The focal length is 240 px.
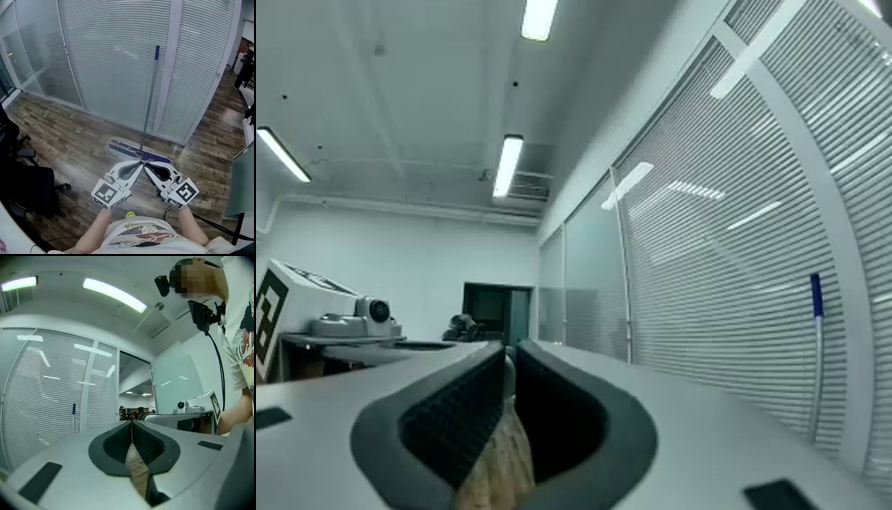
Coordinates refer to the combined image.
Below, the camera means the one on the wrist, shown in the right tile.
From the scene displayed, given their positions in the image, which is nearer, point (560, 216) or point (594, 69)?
point (594, 69)

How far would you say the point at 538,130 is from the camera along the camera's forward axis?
9.853ft

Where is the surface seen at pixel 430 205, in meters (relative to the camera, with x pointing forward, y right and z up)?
(3.390, -2.264, 0.764)

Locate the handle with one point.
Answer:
[820, 349]

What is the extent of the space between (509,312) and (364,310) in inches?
161.92

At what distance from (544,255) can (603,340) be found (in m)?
2.015

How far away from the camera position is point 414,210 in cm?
327.0

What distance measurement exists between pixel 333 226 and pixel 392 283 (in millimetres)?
1473

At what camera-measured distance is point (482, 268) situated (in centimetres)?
378.2

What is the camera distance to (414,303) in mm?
3202

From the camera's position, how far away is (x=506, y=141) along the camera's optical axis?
2.098 m

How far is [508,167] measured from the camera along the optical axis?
2479 mm

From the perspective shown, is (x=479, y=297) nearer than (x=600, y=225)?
No

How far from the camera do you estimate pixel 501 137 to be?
9.617 ft

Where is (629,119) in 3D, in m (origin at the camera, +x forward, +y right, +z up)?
(1.636, 0.440, 0.949)

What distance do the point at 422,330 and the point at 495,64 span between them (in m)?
3.685

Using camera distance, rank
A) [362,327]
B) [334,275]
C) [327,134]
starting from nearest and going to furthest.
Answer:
1. [362,327]
2. [327,134]
3. [334,275]

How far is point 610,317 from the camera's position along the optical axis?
73.19 inches
